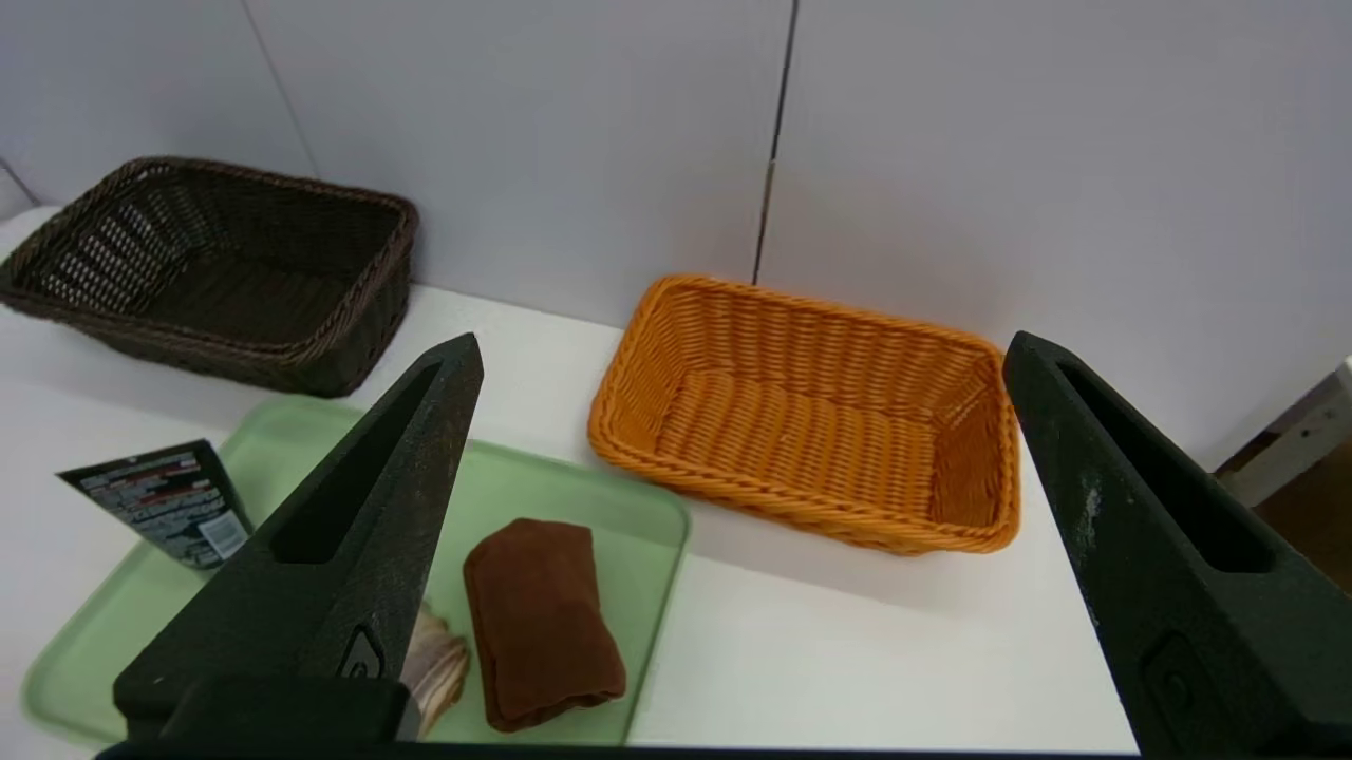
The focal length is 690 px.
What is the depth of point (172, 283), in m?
0.657
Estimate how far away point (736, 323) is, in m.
0.590
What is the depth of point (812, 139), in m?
0.465
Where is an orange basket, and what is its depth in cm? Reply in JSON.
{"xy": [782, 497], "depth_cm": 44.8}
